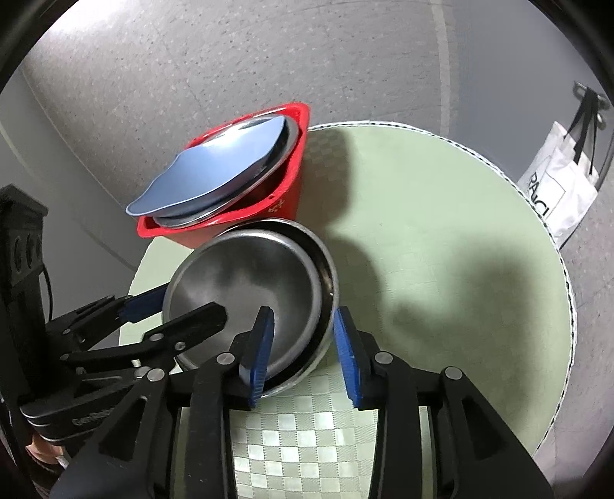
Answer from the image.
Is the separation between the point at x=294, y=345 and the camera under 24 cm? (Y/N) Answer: Y
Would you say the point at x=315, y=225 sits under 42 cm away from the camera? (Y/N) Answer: Y
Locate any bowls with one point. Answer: x=246, y=292
